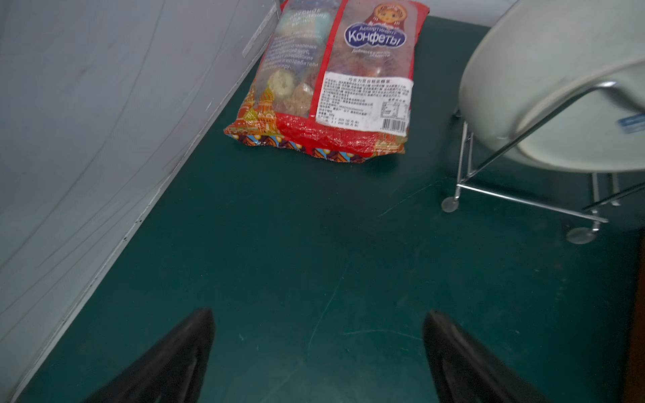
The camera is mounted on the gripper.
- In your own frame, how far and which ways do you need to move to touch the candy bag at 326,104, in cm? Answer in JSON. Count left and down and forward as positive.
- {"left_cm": -1, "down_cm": -6, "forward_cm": 20}
